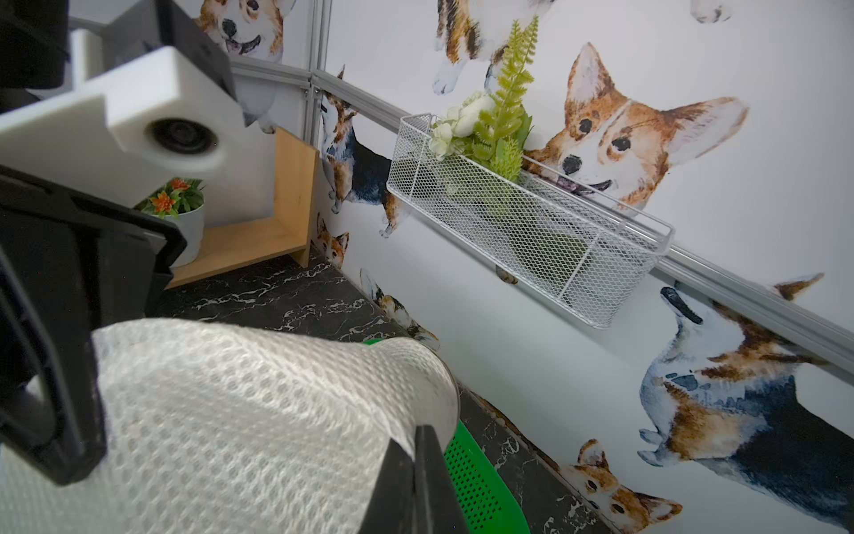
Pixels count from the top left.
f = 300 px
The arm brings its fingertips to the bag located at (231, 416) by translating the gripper 6.0 cm left, 0.5 cm up and 0.4 cm forward.
